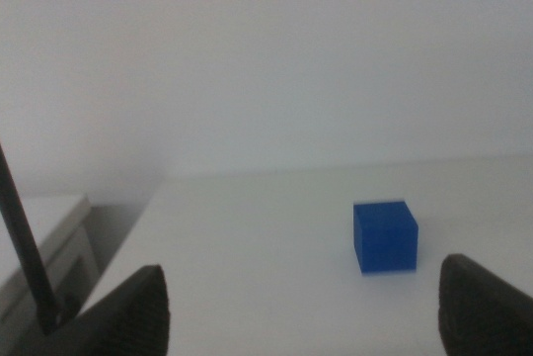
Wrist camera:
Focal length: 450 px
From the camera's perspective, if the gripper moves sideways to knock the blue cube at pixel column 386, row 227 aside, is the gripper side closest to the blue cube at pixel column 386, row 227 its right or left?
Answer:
Right.
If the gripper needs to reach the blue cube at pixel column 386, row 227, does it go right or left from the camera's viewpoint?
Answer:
Right.
